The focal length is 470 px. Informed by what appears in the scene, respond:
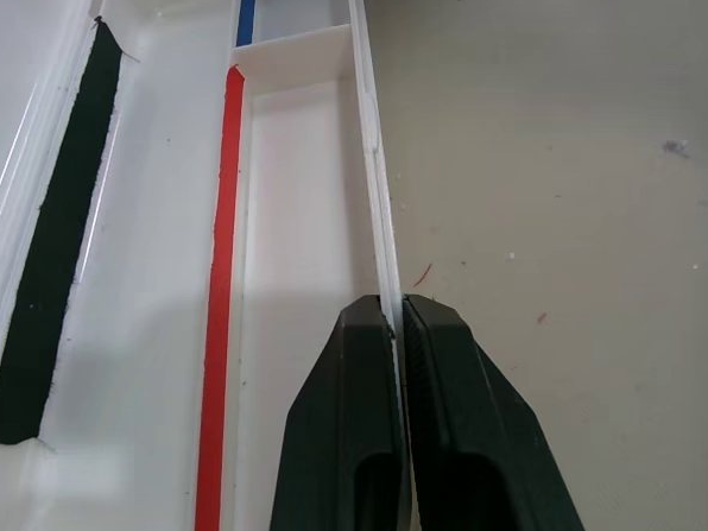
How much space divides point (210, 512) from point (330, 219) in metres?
0.075

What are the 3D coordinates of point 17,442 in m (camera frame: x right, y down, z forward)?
(-0.078, 0.041, 0.107)

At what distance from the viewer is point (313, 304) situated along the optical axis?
11.7 cm

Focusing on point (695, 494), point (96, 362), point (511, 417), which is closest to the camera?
point (511, 417)

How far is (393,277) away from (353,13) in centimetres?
8.9

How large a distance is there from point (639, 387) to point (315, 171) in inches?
3.83

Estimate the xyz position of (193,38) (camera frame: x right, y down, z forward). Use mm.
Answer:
(-55, -78, 162)

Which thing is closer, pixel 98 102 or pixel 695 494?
pixel 695 494

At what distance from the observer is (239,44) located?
0.152 meters

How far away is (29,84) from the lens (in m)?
0.126

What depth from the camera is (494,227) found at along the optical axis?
0.127 m

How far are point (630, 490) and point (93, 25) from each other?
18.9cm

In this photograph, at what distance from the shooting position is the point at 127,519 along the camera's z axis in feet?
0.326

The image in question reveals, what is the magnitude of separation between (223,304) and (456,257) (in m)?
0.061

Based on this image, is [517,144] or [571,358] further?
[517,144]

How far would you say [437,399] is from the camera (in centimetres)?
6.5

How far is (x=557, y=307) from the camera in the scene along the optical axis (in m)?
0.112

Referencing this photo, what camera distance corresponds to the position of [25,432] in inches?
4.29

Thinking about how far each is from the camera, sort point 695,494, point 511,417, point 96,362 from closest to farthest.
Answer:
point 511,417 → point 695,494 → point 96,362

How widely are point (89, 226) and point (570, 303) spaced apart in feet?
0.430

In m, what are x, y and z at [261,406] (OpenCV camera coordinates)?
(-0.021, 0.032, 0.106)

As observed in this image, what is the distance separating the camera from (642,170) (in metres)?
0.127

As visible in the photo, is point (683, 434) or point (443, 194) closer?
point (683, 434)
